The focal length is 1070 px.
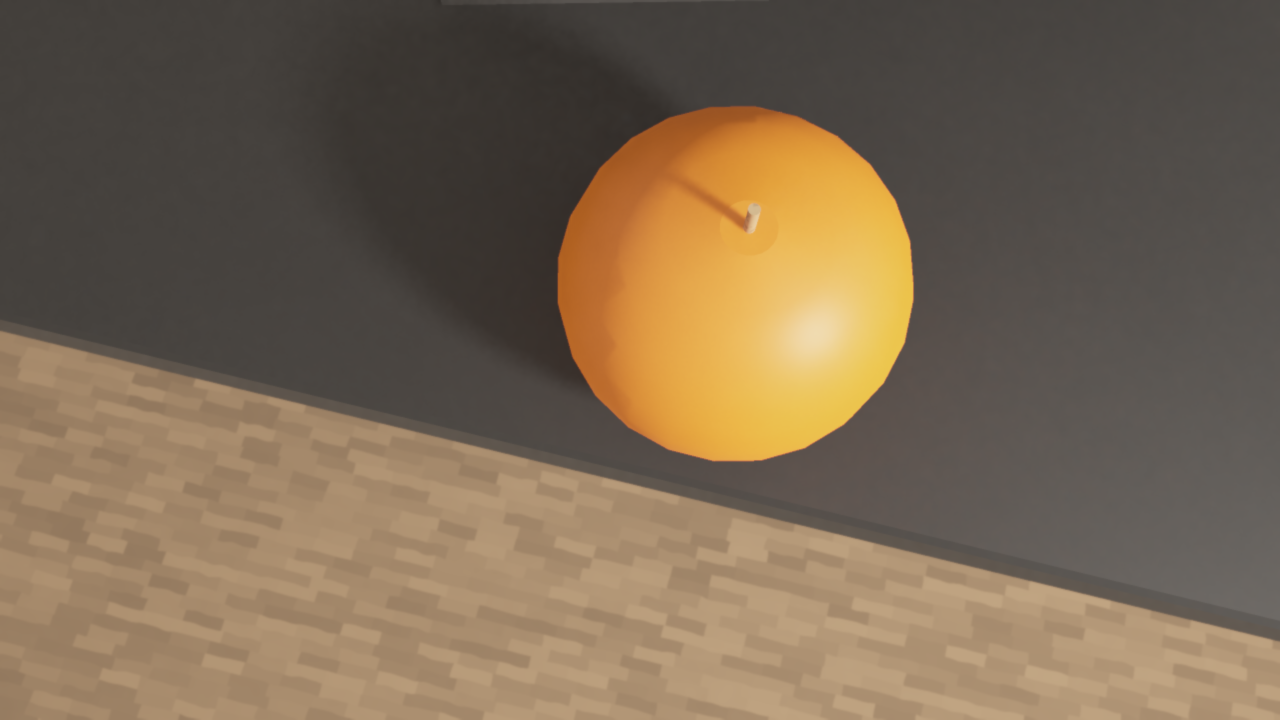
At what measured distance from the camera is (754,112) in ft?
0.784

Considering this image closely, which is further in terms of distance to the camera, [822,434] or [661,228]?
[822,434]

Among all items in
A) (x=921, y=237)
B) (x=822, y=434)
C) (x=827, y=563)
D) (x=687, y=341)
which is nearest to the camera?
(x=687, y=341)

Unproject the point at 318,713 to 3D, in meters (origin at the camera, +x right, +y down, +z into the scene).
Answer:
(-0.353, 0.388, 1.174)

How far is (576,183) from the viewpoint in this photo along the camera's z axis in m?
0.305

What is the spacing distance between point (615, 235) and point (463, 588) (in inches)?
40.83

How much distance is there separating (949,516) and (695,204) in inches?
4.66

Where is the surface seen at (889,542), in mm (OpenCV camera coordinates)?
(70, 51, 298)

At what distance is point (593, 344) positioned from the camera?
0.772 ft

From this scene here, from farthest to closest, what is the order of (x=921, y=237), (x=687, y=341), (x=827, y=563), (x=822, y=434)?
(x=827, y=563) > (x=921, y=237) > (x=822, y=434) > (x=687, y=341)

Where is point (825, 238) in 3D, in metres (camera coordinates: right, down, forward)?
(0.038, -0.025, 0.221)

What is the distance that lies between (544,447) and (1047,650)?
1065mm

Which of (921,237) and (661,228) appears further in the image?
(921,237)

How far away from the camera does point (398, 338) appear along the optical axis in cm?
29.4

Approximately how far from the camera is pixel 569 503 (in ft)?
4.030

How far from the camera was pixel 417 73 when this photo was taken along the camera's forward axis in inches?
12.31

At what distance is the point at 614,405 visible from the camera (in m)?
0.244

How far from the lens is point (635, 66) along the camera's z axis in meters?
0.313

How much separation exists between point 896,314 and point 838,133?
0.093 meters

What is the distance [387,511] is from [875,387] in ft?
3.459

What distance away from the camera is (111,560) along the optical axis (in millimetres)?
1212

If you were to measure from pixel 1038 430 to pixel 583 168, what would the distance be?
14.5 cm

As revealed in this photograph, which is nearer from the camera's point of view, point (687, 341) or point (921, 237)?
point (687, 341)
